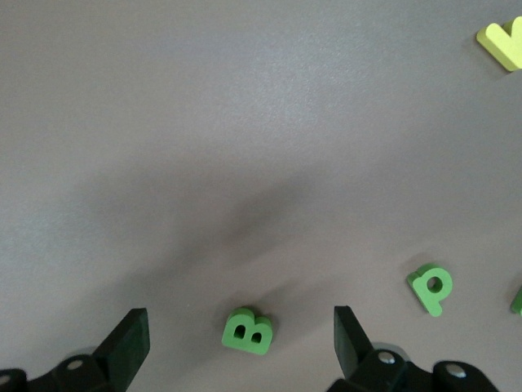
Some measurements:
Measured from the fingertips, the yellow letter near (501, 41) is 213 millimeters away.
